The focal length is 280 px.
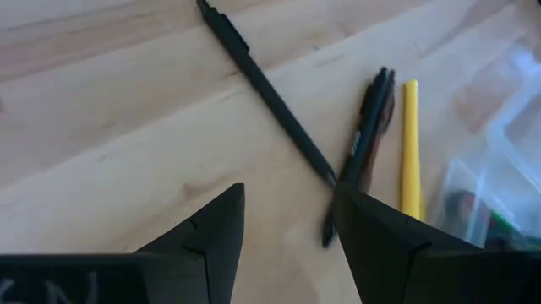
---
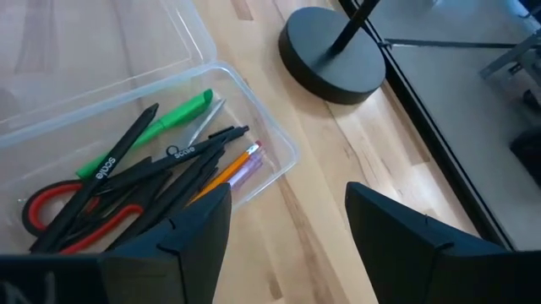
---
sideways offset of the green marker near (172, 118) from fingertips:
Left 9.7 centimetres
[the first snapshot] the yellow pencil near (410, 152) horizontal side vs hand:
Right
